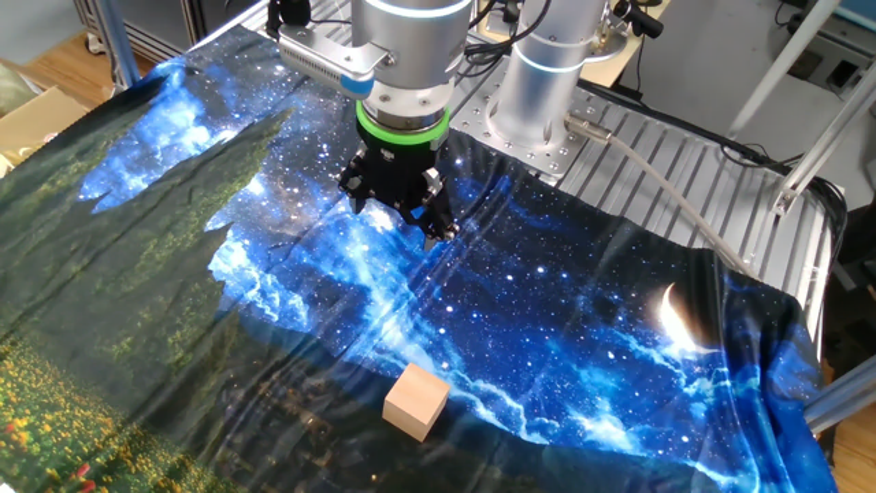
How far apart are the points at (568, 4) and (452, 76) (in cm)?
48.4
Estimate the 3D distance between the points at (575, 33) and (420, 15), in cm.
55.9
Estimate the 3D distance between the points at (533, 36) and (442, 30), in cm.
55.3
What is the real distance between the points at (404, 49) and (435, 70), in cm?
3.5
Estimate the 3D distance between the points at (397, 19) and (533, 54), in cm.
58.8
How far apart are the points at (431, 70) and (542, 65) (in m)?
0.555
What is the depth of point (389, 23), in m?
0.477
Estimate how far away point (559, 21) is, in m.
0.949
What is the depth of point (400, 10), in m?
0.462
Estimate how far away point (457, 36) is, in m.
0.501
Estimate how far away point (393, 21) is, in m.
0.474
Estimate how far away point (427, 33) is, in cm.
48.7
